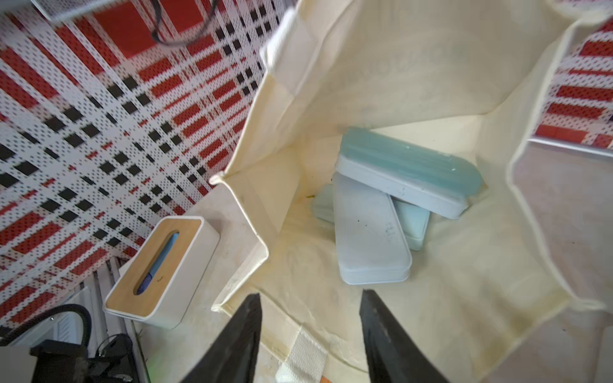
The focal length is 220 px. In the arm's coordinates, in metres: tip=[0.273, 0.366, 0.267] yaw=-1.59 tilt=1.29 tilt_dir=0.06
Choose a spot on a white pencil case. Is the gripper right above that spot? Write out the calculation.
White pencil case: pixel (367, 231)
Where the gripper would land: below the image
Error right in the image: about 0.040 m
Error up in the image: about 0.124 m
Image right, in the arm's axes = (cos(yaw), sin(yaw)) = (cos(-1.59), sin(-1.59)) = (-0.019, -1.000)
Image up, in the arm's axes = (-sin(yaw), cos(yaw)) = (1.000, -0.019)
Move = error right * image right + error up * image up = 0.040 * (-0.019, -1.000) + 0.124 * (1.000, -0.019) = (0.123, -0.042) m
Target = tip + move = (0.273, 0.366) + (0.123, -0.042) = (0.396, 0.324) m
Distance to move = sqrt(0.123^2 + (-0.042)^2) = 0.130 m
Lined up (within 0.02 m)? 0.130 >= 0.02, so no
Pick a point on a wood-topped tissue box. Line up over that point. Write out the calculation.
Wood-topped tissue box: pixel (159, 267)
Where the gripper would land: below the image
Error right in the image: about -0.331 m
Error up in the image: about 0.156 m
Image right, in the arm's axes = (cos(yaw), sin(yaw)) = (cos(-1.59), sin(-1.59)) = (-0.019, -1.000)
Image up, in the arm's axes = (-sin(yaw), cos(yaw)) = (1.000, -0.019)
Move = error right * image right + error up * image up = -0.331 * (-0.019, -1.000) + 0.156 * (1.000, -0.019) = (0.162, 0.328) m
Target = tip + move = (0.273, 0.366) + (0.162, 0.328) = (0.435, 0.694) m
Distance to move = sqrt(0.162^2 + 0.328^2) = 0.366 m
Lined up to begin with (within 0.02 m)? 0.366 >= 0.02, so no
